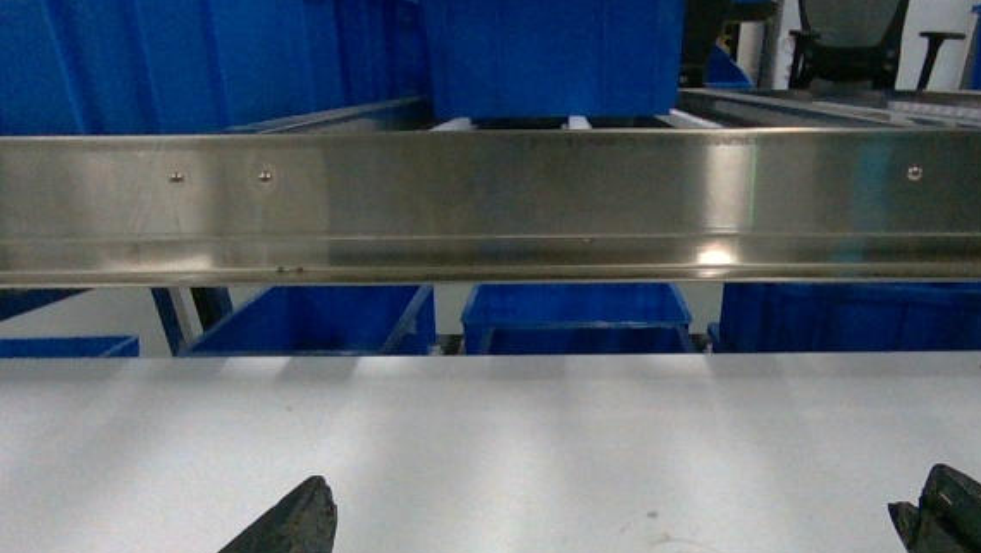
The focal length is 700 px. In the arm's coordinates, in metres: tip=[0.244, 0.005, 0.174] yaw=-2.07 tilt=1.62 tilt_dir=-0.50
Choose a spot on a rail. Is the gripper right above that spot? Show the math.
Rail: pixel (551, 200)
Going straight down, the gripper lands: below the picture
Error right in the picture ≈ -0.016 m
Error up in the picture ≈ 0.365 m
Picture right, in the arm's axes = (cos(yaw), sin(yaw)) = (cos(-2.07), sin(-2.07)) = (-0.479, -0.878)
Picture up, in the arm's axes = (-sin(yaw), cos(yaw)) = (0.878, -0.479)
Move = error right · picture right + error up · picture up = -0.016 · (-0.479, -0.878) + 0.365 · (0.878, -0.479) = (0.328, -0.161) m
Goal = tip + move = (0.244, 0.005) + (0.328, -0.161) = (0.572, -0.156) m
Length of the move = √(0.328² + (-0.161)²) = 0.365 m
Lined up (within 0.02 m)? 0.365 ≥ 0.02, so no
